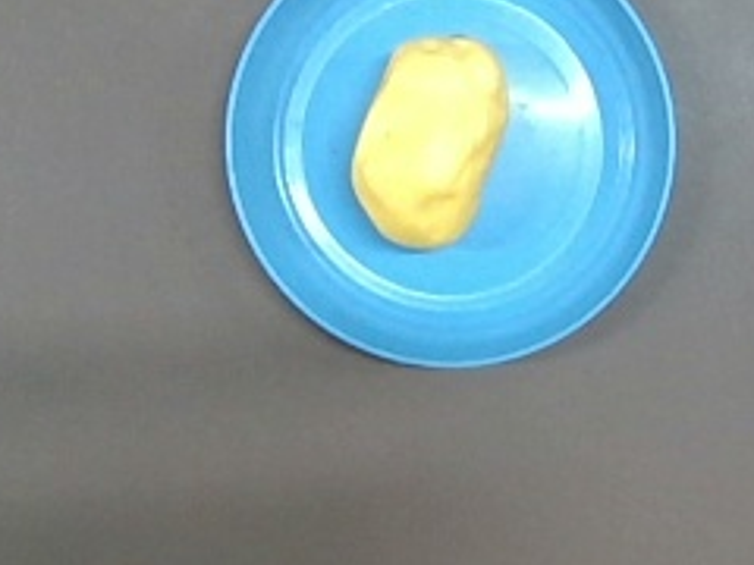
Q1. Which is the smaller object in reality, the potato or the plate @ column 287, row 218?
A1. The potato

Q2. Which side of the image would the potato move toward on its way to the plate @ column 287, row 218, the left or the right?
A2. Left

